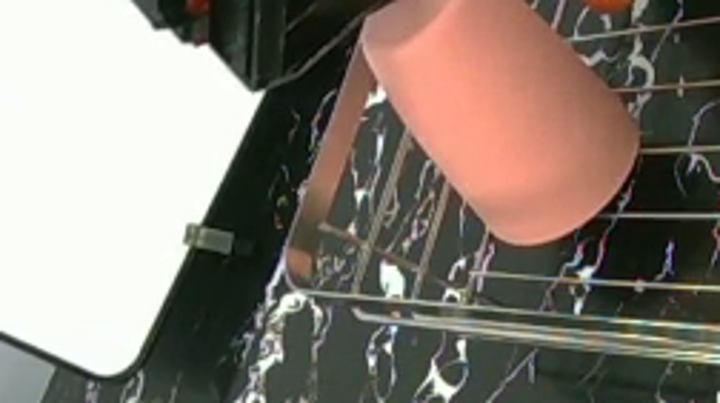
If every pixel's x were replaced by width minus x, which side would the pink cup land on, right or left?
Answer: left
If you covered the half of the photo that doesn't show the pink cup, which half would stay visible, right or left?
Answer: right
